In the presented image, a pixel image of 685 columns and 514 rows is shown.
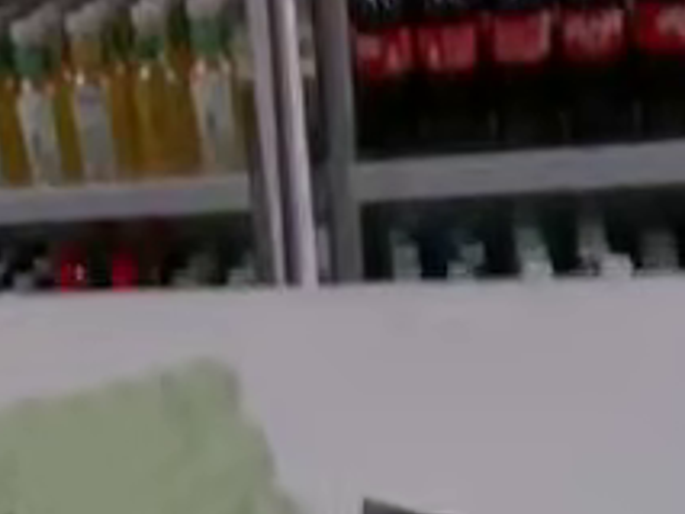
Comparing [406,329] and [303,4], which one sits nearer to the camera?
[406,329]

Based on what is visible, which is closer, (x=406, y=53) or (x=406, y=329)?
(x=406, y=329)

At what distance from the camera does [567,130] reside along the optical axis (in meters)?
1.186

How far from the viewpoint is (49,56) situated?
3.986ft

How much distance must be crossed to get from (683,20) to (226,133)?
0.475 metres

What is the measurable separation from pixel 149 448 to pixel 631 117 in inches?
31.94

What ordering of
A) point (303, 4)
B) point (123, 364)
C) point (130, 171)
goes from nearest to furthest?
point (123, 364) < point (303, 4) < point (130, 171)

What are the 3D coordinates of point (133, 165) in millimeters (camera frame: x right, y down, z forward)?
(-246, -107, 1231)

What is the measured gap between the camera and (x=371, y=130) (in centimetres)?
119.5

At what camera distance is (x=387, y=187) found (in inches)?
46.66

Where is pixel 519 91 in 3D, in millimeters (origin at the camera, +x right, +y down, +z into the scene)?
(178, -171, 1164)

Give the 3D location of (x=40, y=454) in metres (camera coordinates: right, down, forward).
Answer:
(-0.147, 0.096, 0.499)

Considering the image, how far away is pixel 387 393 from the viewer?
538 millimetres

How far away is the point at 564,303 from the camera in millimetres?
621

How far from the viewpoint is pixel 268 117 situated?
107.1cm

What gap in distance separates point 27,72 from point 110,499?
2.804ft

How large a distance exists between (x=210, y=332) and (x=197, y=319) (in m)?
0.020

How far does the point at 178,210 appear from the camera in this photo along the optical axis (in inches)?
48.09

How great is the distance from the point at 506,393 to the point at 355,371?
0.079 metres

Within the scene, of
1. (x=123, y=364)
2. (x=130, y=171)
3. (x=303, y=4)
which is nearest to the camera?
(x=123, y=364)

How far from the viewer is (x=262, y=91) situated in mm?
1062

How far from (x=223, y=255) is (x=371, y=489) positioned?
960 millimetres
